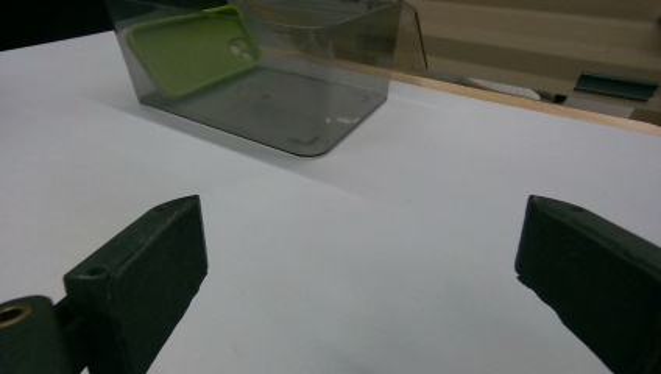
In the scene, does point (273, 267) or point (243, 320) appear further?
point (273, 267)

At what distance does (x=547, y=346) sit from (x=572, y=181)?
0.160 meters

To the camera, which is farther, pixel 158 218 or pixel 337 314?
pixel 337 314

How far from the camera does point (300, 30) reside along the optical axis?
0.216m

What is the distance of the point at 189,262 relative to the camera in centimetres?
8.1

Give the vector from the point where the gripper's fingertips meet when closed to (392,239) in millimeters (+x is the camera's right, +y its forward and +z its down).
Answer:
(29, 91, 23)

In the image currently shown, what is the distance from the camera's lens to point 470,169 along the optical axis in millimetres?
269

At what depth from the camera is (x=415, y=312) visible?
0.539ft

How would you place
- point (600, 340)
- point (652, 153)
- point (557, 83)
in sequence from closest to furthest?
point (600, 340)
point (652, 153)
point (557, 83)

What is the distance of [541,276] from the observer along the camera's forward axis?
85 millimetres

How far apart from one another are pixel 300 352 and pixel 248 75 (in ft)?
0.637

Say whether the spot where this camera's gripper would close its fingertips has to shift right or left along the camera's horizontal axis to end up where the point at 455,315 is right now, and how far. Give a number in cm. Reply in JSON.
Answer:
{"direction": "right", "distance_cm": 5.3}

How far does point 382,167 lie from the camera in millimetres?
266

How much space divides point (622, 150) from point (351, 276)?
291mm

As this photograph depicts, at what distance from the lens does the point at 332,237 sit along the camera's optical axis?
0.204 m

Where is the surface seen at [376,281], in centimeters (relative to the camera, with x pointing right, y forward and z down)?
(2.5, 17.9, 4.9)

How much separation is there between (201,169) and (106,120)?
13.4cm

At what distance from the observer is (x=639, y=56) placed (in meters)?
1.046

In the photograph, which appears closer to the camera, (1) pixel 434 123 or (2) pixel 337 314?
(2) pixel 337 314

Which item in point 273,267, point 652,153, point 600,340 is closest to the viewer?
point 600,340

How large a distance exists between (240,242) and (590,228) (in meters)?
0.167

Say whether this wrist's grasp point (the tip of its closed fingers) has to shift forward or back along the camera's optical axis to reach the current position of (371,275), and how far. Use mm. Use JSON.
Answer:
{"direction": "forward", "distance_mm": 69}

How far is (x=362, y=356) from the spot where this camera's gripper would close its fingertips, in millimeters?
73

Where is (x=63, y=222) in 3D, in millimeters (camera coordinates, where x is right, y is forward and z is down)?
(-162, 205, 21)

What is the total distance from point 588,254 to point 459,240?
0.450 feet

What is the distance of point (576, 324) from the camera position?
0.076 metres

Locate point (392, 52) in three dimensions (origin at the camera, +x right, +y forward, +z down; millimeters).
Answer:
(61, 328, -132)
